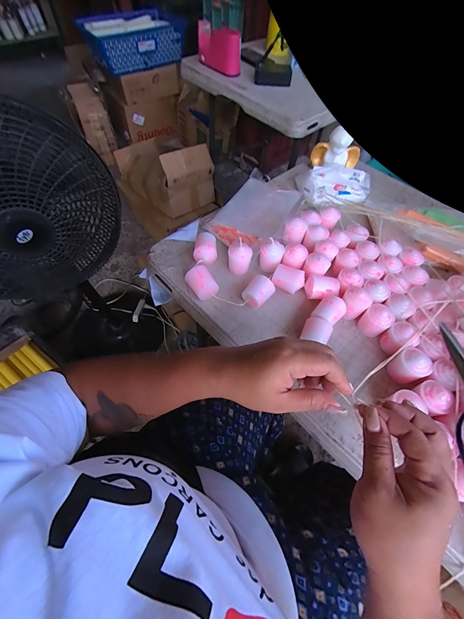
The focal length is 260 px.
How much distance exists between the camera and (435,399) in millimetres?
303

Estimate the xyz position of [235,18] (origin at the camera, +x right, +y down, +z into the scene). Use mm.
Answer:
(20, -1662, 1494)

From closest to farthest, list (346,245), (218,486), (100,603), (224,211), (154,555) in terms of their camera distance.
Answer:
(100,603)
(154,555)
(218,486)
(346,245)
(224,211)

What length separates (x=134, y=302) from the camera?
48.79 inches

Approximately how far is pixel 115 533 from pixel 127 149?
5.728 ft

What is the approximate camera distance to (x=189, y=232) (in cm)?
49.6

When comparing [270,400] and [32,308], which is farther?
[32,308]

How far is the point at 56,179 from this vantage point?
0.530 m

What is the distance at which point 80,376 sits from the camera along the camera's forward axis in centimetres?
29.3

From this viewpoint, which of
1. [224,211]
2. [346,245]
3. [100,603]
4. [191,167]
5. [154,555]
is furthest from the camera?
[191,167]

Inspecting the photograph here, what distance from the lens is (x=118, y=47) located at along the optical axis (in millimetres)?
1505

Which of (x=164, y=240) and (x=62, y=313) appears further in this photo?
(x=62, y=313)

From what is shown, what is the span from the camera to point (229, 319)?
39.7cm

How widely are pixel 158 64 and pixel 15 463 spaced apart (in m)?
2.262

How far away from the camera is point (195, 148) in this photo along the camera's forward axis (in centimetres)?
117.0

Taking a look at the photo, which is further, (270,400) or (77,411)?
(77,411)

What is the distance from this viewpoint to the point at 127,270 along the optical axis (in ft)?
4.680

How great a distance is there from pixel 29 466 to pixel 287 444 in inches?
36.87

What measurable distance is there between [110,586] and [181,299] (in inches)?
13.36

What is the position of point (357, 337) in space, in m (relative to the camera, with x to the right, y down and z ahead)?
(0.189, 0.043, 0.394)

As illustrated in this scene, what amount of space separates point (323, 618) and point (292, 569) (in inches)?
2.12

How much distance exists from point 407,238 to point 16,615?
62.4cm

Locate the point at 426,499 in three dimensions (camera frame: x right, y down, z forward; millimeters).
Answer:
(131, 128, 176)
